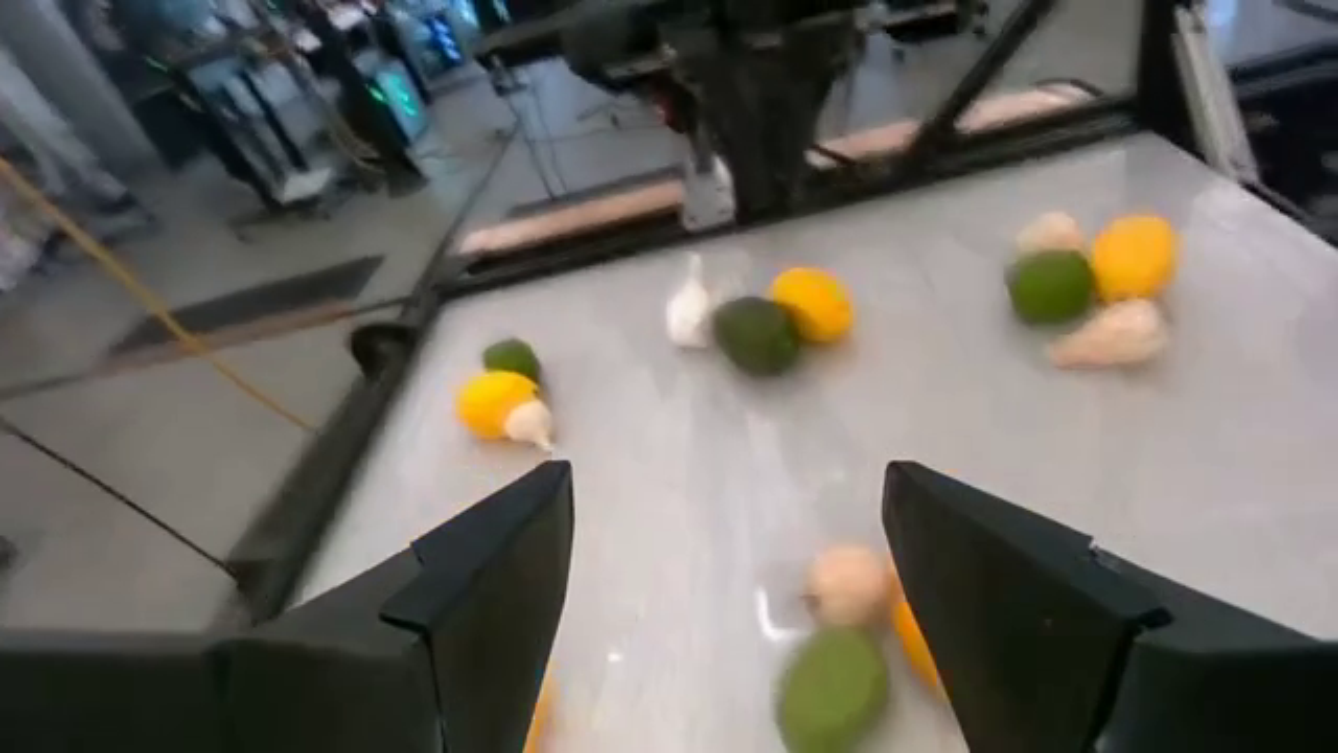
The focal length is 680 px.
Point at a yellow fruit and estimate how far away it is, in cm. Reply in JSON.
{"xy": [810, 291], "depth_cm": 49.7}
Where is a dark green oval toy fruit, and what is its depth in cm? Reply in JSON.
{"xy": [755, 327], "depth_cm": 48.1}
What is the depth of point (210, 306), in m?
3.264
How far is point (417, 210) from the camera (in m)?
3.494
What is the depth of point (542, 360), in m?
0.604
